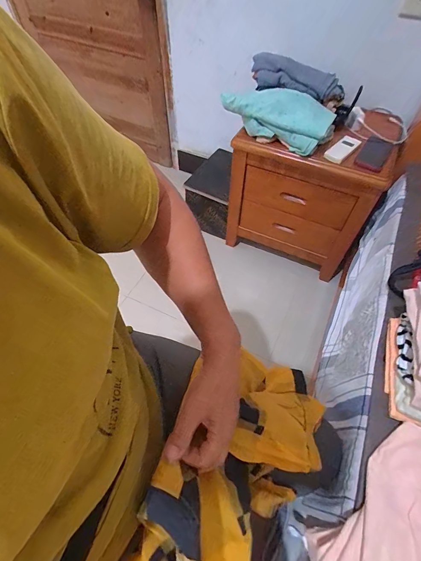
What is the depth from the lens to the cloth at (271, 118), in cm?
89.0
